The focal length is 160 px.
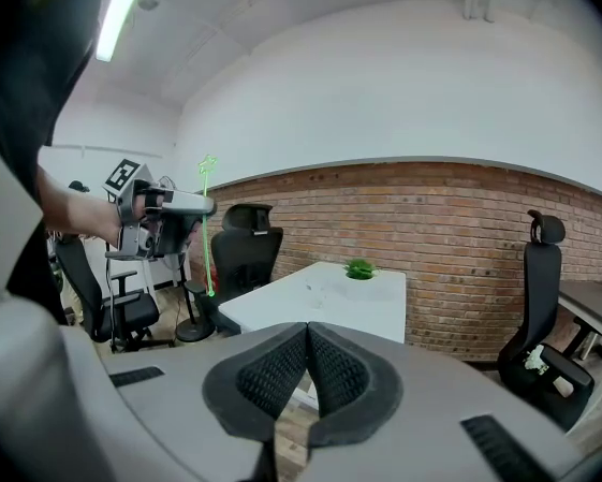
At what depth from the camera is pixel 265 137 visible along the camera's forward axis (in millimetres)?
1213

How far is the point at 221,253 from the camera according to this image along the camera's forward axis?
0.809m

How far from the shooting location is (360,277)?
584mm

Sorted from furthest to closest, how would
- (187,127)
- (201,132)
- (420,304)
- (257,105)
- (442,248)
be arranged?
(187,127) > (201,132) > (257,105) > (420,304) > (442,248)

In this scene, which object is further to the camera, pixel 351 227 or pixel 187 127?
pixel 187 127

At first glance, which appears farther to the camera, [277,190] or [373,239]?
[277,190]

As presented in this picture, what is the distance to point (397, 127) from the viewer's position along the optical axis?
2.432 feet

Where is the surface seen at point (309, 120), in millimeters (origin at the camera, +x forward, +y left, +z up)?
(1005, -56, 855)

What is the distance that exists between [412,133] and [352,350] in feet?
3.595

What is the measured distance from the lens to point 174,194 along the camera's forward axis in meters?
0.199

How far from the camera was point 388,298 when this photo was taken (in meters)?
0.596

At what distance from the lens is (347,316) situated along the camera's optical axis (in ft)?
1.649

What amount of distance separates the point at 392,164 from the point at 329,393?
1159 mm

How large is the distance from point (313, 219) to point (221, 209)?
1203mm

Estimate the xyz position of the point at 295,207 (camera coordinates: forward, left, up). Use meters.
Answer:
(1.293, 0.044, 0.269)

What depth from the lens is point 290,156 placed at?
111.4 cm

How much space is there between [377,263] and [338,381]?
1.070 meters
